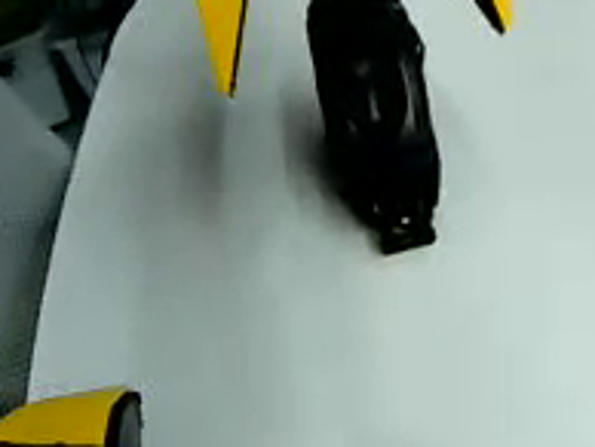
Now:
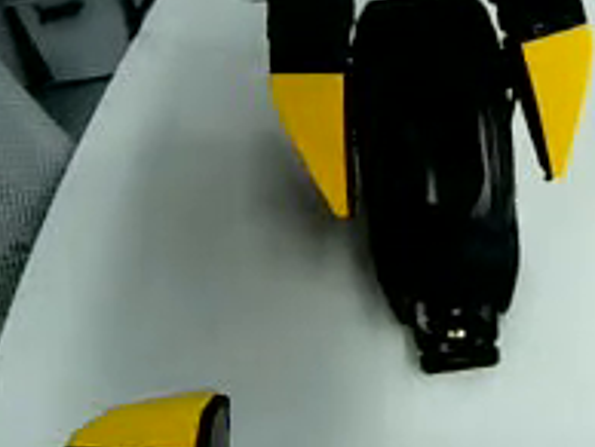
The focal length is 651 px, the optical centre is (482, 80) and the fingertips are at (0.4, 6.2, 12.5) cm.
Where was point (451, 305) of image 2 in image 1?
[396, 202]
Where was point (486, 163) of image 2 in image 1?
[408, 93]
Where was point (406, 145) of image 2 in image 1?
[353, 76]
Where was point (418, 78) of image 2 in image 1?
[355, 29]
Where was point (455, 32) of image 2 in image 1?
[386, 6]
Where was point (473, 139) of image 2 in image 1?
[398, 75]
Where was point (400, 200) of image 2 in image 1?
[350, 122]
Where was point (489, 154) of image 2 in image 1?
[410, 86]
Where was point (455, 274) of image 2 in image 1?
[397, 178]
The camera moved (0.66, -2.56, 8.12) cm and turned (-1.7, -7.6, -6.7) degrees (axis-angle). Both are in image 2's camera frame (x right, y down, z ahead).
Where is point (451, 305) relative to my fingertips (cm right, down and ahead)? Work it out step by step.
In image 1: (396, 202)
Lens distortion: small
With the camera's turn undone = (396, 202) rotated by (1.7, 7.6, 6.7) degrees = (471, 175)
Shift in y = 175 - 305 = -130 px
Pixels from centre = 175 - 80 = 95 px
Depth = (focal length × move down - pixels from centre × move ahead) / shift = (651 × (-2.56) - 95 × 8.12) / (-130) = (-1666.56 - 771.4) / (-130) = -2437.96 / (-130) = 18.8 cm
Right of the camera ≈ -0.9 cm
Down from the camera ≈ 6.8 cm
From the fingertips = (right, down, depth) - fingertips = (-0.9, 6.8, 18.8) - (0.4, 6.2, 12.5) = (-1.3, 0.6, 6.3) cm
Between the fingers? no
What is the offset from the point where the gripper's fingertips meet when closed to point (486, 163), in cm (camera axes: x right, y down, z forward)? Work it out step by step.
In image 1: (408, 93)
Lens distortion: small
With the camera's turn undone = (408, 93) rotated by (1.7, 7.6, 6.7) degrees = (495, 70)
Shift in y = 70 - 163 = -93 px
Pixels from centre = 70 - 80 = -10 px
Depth = (focal length × move down - pixels from centre × move ahead) / shift = (651 × (-2.56) - (-10) × 8.12) / (-93) = (-1666.56 - (-81.2)) / (-93) = -1585.36 / (-93) = 17.0 cm
Right of the camera = (x - centre x) × depth / focal length = (486 - 482) × 17.0 / 651 = 0.1 cm
Down from the camera = (y - centre y) × depth / focal length = (163 - 80) × 17.0 / 651 = 2.2 cm
From the fingertips = (right, down, depth) - fingertips = (0.1, 2.2, 17.0) - (0.4, 6.2, 12.5) = (-0.3, -4.0, 4.5) cm
Between the fingers? no
